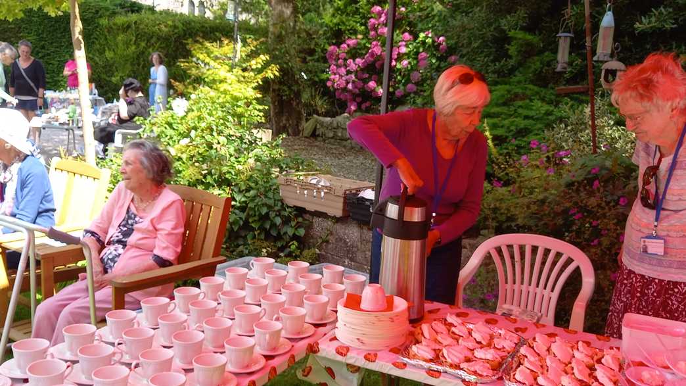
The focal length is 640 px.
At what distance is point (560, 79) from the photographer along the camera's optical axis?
22.7 ft

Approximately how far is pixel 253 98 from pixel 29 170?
3.52 meters

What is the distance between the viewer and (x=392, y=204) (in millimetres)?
2002

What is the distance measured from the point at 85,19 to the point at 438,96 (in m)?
14.5

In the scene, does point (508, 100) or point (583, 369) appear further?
point (508, 100)

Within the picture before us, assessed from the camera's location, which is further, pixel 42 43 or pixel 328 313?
pixel 42 43

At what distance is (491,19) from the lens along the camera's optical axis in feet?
24.3

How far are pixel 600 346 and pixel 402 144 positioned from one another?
1.02 metres

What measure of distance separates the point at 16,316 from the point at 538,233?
3.23m

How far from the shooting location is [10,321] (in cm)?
236

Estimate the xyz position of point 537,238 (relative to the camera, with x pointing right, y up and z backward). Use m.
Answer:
(0.86, -0.20, -2.84)

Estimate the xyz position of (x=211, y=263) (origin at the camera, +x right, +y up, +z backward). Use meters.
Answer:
(-0.61, -0.32, -2.96)

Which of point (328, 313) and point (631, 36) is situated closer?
point (328, 313)

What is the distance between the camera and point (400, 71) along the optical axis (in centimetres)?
885

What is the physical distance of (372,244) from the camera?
8.96ft

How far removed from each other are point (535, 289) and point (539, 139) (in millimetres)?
3533

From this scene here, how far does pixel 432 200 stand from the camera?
249 centimetres

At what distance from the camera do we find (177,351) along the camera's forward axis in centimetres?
161

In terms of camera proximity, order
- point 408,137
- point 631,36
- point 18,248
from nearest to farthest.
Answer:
point 408,137, point 18,248, point 631,36

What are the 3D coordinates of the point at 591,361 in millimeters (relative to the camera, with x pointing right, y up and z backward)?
(661, -450, -1714)

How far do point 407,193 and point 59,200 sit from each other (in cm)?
291

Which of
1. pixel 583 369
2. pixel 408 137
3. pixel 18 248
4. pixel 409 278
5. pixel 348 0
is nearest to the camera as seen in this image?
pixel 583 369

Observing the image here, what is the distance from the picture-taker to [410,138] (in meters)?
2.48
